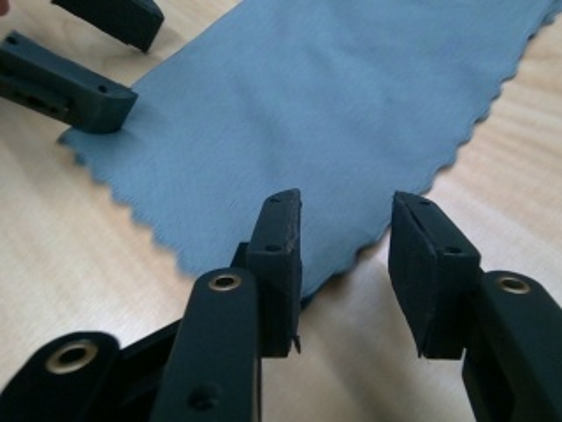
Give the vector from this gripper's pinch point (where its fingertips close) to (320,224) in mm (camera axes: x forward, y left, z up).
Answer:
(13, 6, 2)

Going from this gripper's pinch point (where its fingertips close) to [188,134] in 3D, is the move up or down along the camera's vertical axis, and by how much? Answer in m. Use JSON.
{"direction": "up", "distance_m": 0.037}

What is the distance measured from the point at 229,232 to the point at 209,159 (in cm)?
3.5

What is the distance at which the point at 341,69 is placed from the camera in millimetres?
159

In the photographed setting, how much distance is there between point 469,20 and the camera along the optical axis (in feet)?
0.547

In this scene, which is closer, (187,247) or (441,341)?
(441,341)

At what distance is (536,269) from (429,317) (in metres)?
0.059

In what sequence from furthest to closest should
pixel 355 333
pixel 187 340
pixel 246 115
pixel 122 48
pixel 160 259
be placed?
pixel 122 48 → pixel 246 115 → pixel 160 259 → pixel 355 333 → pixel 187 340

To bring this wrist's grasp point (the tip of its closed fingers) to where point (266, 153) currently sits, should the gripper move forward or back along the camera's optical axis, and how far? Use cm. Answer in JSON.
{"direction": "forward", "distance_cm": 3.2}

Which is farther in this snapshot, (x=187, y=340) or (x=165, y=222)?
(x=165, y=222)

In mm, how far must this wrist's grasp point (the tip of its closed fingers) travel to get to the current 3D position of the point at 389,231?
18

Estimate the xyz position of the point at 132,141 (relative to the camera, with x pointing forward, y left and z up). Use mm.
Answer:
(157, 58, 28)

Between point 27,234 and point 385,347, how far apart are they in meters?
0.126

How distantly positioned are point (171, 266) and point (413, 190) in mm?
83

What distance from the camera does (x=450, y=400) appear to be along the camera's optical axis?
3.66 inches

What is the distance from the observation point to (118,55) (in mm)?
188

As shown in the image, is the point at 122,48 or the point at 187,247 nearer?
the point at 187,247

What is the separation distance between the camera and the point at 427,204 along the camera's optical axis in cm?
8.7

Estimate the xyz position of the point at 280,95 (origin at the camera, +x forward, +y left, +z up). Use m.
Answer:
(0.157, 0.000, 0.047)

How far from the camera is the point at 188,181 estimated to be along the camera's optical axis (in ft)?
0.467

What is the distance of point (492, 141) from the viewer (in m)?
0.131

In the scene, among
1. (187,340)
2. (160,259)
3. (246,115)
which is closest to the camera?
(187,340)

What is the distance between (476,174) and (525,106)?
4.0cm

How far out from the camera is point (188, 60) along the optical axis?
178 millimetres

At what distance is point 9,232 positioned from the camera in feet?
0.467

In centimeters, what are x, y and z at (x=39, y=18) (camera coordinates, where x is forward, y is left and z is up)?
(21.5, 12.8, 10.3)

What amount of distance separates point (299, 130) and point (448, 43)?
8.0 cm
